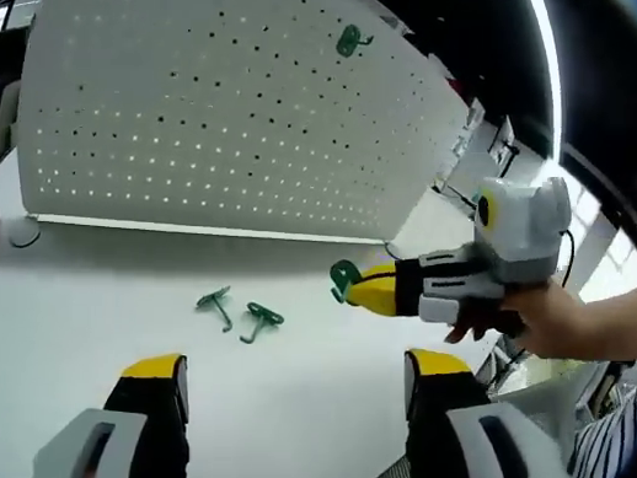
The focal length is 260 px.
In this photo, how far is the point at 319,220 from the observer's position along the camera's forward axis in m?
0.446

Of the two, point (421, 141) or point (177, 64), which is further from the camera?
point (421, 141)

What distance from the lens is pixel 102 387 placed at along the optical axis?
0.131 meters

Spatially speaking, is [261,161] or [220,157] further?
[261,161]

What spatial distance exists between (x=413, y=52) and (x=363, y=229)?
0.348 metres

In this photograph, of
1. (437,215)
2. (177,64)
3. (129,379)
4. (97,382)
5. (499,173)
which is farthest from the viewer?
(499,173)

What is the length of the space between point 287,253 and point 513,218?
1.063 feet

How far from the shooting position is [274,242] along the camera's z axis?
0.412 meters

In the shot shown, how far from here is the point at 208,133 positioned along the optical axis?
261 millimetres

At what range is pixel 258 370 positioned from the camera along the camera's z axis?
228mm

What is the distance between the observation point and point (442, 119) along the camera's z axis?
421 mm

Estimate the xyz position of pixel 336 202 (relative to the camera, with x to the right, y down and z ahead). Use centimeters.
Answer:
(3.0, -6.2, 43.6)

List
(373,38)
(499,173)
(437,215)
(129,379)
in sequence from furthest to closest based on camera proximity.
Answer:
(499,173) → (437,215) → (373,38) → (129,379)

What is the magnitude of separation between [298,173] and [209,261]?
17.2 cm

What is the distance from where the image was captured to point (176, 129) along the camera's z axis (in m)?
0.238

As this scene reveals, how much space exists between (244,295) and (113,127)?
24.9 centimetres

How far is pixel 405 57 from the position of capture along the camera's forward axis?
300mm

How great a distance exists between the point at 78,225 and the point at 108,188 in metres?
0.075

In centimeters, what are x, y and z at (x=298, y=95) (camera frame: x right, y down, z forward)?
(-2.1, -17.4, 28.1)

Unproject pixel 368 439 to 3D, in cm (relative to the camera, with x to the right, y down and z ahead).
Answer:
(5.8, 20.8, 20.9)

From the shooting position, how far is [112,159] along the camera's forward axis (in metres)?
0.216

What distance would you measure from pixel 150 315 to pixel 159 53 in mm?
267

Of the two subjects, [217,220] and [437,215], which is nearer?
[217,220]
